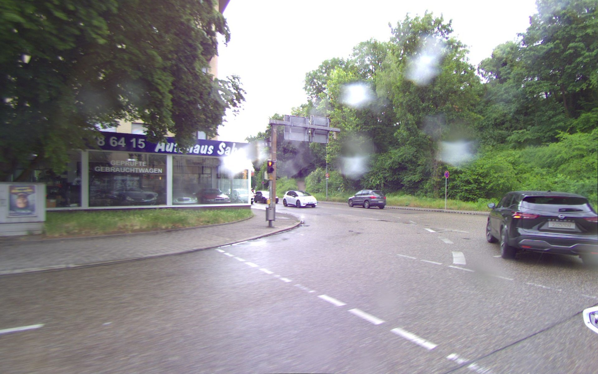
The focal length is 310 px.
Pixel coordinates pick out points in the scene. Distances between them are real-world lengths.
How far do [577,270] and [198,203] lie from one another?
17.1 meters

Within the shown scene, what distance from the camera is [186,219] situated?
478 inches

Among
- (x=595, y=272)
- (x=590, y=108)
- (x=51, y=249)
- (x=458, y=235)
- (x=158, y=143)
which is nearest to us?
(x=595, y=272)

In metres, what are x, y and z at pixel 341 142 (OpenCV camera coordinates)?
(5.24, -5.86, 39.82)

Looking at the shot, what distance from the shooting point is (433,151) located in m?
30.4

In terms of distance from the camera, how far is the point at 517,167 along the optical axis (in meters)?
28.4

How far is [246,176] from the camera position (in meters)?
20.1

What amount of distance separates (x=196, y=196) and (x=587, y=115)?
34829 mm

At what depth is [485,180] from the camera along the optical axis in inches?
1067

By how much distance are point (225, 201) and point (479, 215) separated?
51.5 feet

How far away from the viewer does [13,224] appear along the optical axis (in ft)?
28.7

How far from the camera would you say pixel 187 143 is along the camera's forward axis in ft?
47.7

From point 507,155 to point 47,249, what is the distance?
3412 centimetres

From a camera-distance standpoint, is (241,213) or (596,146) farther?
(596,146)

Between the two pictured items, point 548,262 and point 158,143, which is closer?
point 548,262

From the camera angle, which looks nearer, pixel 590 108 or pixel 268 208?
pixel 268 208

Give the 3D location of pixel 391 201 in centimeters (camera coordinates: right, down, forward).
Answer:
(943, 122, 3209)

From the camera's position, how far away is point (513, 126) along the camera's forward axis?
123 feet

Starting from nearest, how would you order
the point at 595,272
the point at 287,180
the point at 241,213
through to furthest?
the point at 595,272 < the point at 241,213 < the point at 287,180

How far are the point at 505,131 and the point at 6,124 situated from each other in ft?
141

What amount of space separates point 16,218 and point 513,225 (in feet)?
42.2

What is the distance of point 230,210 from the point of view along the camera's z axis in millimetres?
14917

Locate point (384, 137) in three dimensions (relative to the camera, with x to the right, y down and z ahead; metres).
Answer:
(12.52, -7.39, 45.92)
